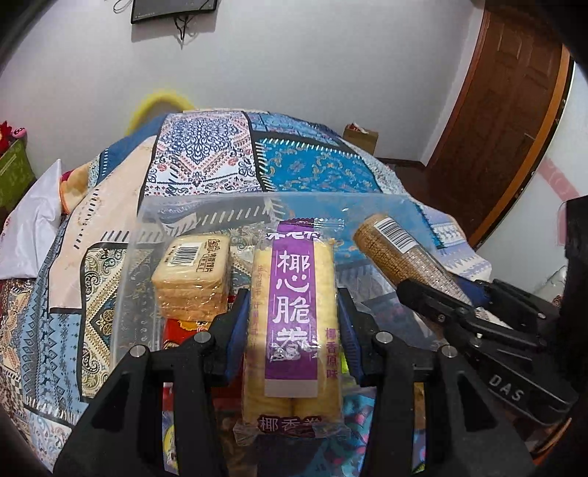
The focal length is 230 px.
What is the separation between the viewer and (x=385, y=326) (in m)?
0.202

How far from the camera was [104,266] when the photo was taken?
0.189m

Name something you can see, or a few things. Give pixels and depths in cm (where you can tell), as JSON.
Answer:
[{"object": "purple label", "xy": [294, 323], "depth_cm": 9.4}, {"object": "clear plastic bin", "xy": [147, 235]}, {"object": "cracker pack", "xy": [397, 257], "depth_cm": 13.6}, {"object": "blue patchwork quilt", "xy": [312, 169], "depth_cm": 36.1}, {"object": "white bag", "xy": [33, 228]}]

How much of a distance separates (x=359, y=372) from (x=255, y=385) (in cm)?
4.4

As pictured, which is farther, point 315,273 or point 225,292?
point 225,292

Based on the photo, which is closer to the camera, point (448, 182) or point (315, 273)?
point (315, 273)

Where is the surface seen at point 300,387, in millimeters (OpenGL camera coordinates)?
(2, -63, -79)

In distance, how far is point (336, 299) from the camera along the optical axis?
10.5 cm

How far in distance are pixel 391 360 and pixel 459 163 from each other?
2063 millimetres

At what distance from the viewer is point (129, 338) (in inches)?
4.15

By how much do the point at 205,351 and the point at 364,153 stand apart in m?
0.511

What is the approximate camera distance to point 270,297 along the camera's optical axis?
101 millimetres

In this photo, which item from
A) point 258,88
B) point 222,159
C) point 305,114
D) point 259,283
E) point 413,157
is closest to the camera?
point 259,283

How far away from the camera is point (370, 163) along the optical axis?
44.3 cm

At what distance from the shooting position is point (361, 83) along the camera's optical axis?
3.688 feet

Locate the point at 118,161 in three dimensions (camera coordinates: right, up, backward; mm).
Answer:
(-361, 156, -341)

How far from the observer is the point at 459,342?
0.252 ft

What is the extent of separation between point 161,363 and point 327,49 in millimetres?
1378
